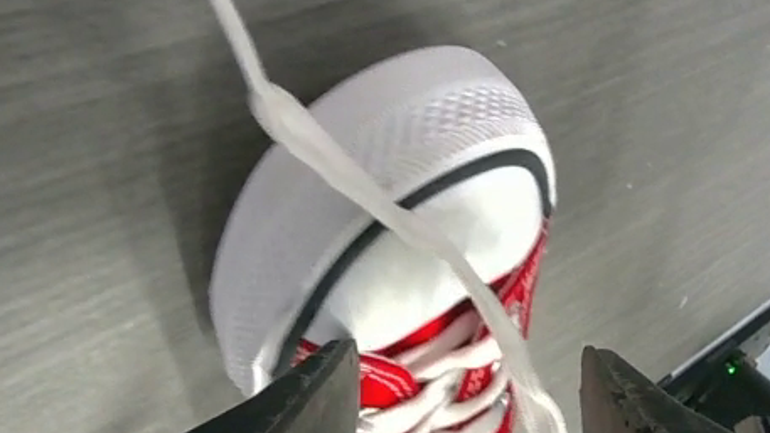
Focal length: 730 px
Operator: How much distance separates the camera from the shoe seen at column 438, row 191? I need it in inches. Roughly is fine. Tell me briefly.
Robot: Maybe 5 inches.
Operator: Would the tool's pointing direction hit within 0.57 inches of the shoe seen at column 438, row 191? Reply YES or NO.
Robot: NO
